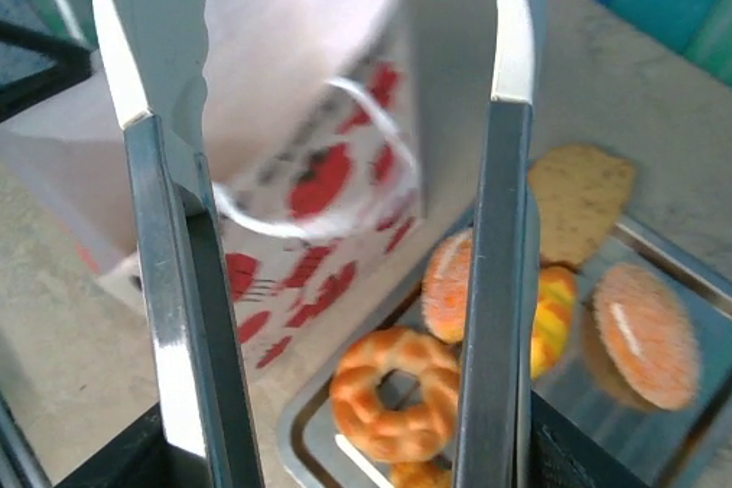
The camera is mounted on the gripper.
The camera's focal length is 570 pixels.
What's the as-the-crow-flies distance from the orange pastry near 644,347 to the brown slice near 582,185? Roughly is fine.
Answer: 14 centimeters
Which one's further back, the orange pastry near 644,347 or the brown slice near 582,185?
Answer: The brown slice
Set the gripper width for the orange pastry near 644,347: how wide is it? Roughly is fine.
Answer: 8 centimeters
